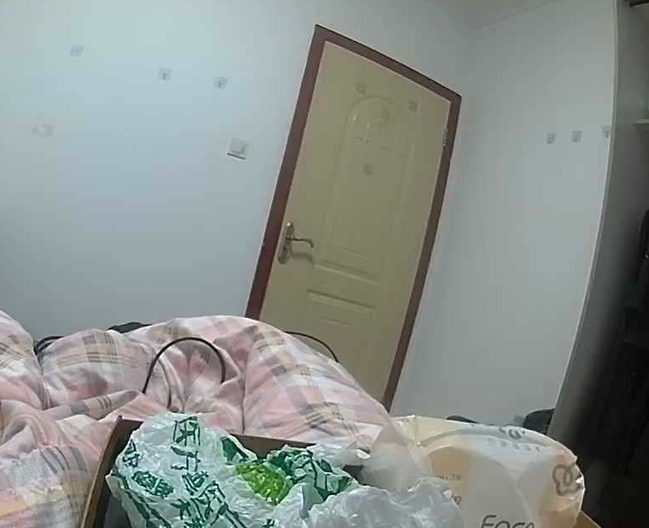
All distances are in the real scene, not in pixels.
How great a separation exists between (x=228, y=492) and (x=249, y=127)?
2.457m

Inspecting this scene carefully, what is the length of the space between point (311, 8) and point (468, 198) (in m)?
1.352

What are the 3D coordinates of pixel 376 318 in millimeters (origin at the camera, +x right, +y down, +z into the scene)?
(291, 296, 2879)

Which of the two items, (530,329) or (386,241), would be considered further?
(386,241)

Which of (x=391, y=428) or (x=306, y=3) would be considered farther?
(x=306, y=3)

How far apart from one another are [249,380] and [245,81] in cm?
218.7

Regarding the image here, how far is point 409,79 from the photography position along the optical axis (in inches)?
113.65

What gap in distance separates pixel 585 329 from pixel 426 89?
6.405ft

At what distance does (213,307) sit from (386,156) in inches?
49.67

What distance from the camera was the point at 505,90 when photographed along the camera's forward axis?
2.779 meters

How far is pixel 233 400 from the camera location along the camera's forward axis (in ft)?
2.009

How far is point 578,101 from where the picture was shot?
7.456 feet

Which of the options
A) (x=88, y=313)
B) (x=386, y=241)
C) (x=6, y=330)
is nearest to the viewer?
(x=6, y=330)

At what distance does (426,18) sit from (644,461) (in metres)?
2.702

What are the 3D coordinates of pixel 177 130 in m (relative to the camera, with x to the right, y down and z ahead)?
(-0.673, -0.665, 2.373)

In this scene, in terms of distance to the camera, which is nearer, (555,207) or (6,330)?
(6,330)

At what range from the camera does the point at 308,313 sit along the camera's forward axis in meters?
2.703

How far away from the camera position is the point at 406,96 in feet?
9.457

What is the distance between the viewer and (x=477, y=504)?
0.981ft

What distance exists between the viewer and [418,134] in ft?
9.609

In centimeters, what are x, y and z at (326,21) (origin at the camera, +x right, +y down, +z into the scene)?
(7.0, -136.5, 267.9)

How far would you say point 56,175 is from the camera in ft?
6.984

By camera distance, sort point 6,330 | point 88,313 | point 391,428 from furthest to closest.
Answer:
point 88,313 > point 6,330 > point 391,428
